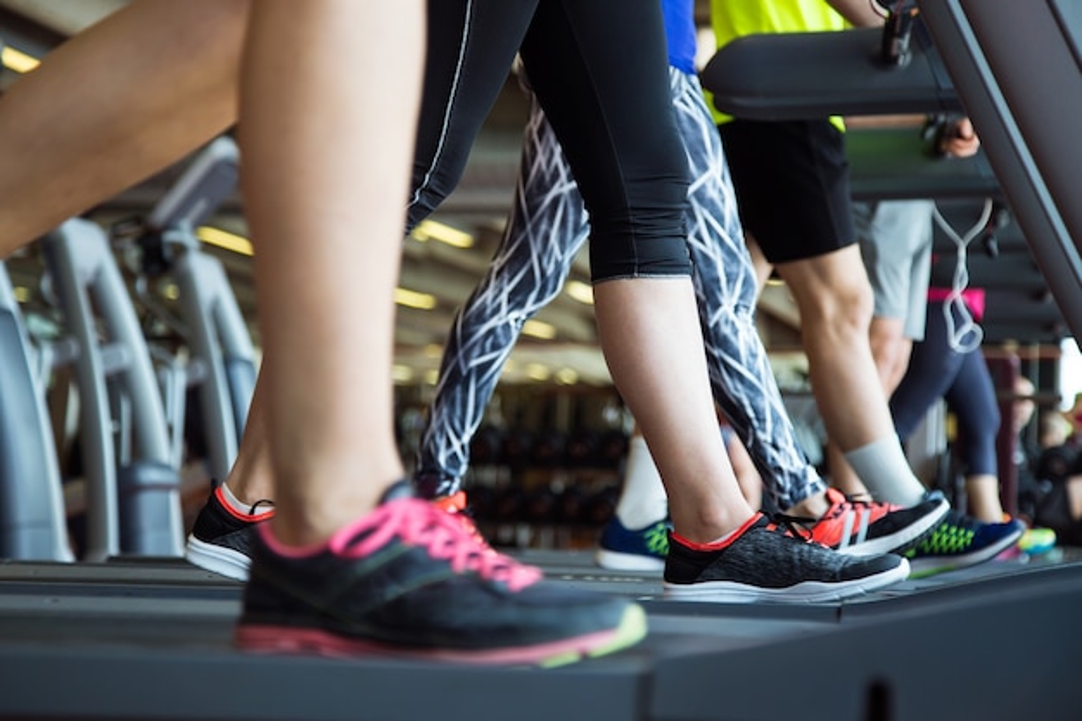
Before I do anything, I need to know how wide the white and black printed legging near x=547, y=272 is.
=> 0.37 m
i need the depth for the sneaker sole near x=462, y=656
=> 1.43 m
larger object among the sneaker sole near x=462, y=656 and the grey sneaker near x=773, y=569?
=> The sneaker sole
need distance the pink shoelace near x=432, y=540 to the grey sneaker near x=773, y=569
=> 0.70 m
